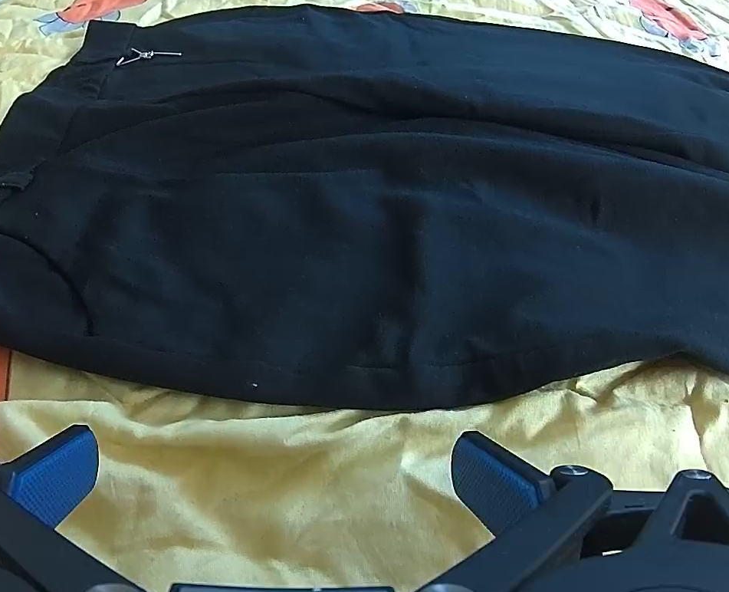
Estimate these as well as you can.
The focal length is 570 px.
Checking the point at [446, 516] against the point at [493, 504], the one with less depth is the point at [493, 504].
The range from the camera to the point at [290, 146] is 11.0in.
Measured from the camera, the closer of the point at [404, 542] and the point at [123, 192] is the point at [404, 542].
